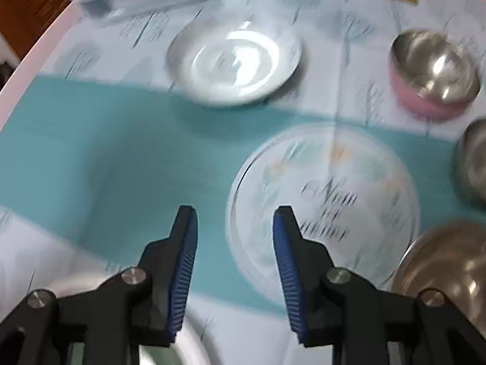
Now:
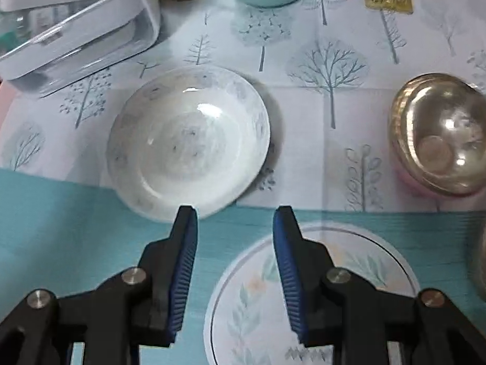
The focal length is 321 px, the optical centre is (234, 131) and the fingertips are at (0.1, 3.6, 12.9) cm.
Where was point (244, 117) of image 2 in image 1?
[280, 46]
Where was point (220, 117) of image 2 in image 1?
[259, 44]
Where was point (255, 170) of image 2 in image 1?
[283, 80]
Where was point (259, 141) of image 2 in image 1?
[290, 62]
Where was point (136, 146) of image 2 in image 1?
[190, 55]
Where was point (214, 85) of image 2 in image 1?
[258, 23]
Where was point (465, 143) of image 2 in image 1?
[451, 81]
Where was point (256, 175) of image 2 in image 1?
[284, 84]
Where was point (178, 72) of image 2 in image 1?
[231, 11]
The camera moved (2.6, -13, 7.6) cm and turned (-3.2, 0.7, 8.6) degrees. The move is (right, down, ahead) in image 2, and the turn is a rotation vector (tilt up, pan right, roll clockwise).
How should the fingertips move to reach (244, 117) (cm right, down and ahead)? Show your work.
In image 1: (280, 46)
Lens distortion: small
Without the rotation = (280, 46) rotated by (3.2, -0.7, -8.6) degrees = (262, 21)
Disparity in y = 21 - 117 = -96 px
Pixels from centre = 21 - 131 = -110 px
Depth = (focal length * move down - pixels from centre * move ahead) / disparity = (321 * (-13) - (-110) * 7.6) / (-96) = (-4173 - (-836)) / (-96) = -3337 / (-96) = 34.8 cm
Right of the camera = (x - centre x) * depth / focal length = (244 - 234) * 34.8 / 321 = 1.1 cm
Down from the camera = (y - centre y) * depth / focal length = (117 - 131) * 34.8 / 321 = -1.5 cm
From the fingertips = (right, down, depth) - fingertips = (1.1, -1.5, 34.8) - (0.1, 3.6, 12.9) = (1.0, -5.1, 21.9) cm
Would the fingertips close on that exact spot? no
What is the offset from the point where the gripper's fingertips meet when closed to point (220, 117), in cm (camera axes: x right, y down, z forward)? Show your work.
In image 1: (259, 44)
Lens distortion: small
Without the rotation = (259, 44) rotated by (3.2, -0.7, -8.6) degrees = (241, 22)
Disparity in y = 22 - 117 = -95 px
Pixels from centre = 22 - 131 = -109 px
Depth = (focal length * move down - pixels from centre * move ahead) / disparity = (321 * (-13) - (-109) * 7.6) / (-95) = (-4173 - (-828.4)) / (-95) = -3344.6 / (-95) = 35.2 cm
Right of the camera = (x - centre x) * depth / focal length = (220 - 234) * 35.2 / 321 = -1.5 cm
Down from the camera = (y - centre y) * depth / focal length = (117 - 131) * 35.2 / 321 = -1.5 cm
From the fingertips = (right, down, depth) - fingertips = (-1.5, -1.5, 35.2) - (0.1, 3.6, 12.9) = (-1.6, -5.1, 22.3) cm
Would the fingertips close on that exact spot? no
